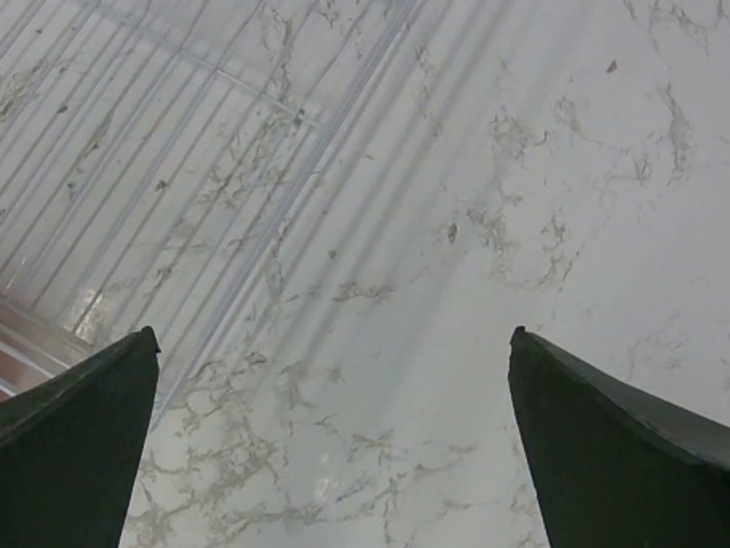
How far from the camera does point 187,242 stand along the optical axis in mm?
395

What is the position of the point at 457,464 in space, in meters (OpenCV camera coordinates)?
(0.057, 0.117, 0.390)

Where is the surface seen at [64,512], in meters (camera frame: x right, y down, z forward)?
(-0.048, 0.038, 0.099)

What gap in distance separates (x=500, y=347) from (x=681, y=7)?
11.55 inches

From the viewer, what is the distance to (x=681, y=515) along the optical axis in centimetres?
7.9

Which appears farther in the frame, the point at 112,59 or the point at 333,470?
the point at 112,59

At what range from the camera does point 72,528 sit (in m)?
0.102

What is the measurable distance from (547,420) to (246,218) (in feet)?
1.001

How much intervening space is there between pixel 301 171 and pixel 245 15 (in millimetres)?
121

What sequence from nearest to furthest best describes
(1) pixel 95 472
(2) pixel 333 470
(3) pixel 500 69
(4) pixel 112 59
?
(1) pixel 95 472 < (2) pixel 333 470 < (4) pixel 112 59 < (3) pixel 500 69

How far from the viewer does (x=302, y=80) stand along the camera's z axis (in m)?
0.423

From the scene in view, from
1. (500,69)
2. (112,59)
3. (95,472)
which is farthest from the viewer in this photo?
(500,69)

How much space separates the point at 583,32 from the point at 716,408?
27.4 cm

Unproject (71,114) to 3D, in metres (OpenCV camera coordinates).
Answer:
(-0.194, -0.106, 0.401)

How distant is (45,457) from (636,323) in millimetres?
398

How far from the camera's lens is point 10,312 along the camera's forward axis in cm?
37.5

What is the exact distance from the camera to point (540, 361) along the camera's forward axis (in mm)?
131

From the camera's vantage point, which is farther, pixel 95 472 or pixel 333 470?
pixel 333 470

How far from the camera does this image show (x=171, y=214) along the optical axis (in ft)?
1.303

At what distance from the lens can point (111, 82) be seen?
1.338 ft

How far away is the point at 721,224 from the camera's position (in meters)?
0.439

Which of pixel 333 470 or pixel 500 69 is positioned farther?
pixel 500 69

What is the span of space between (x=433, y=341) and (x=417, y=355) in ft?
0.046
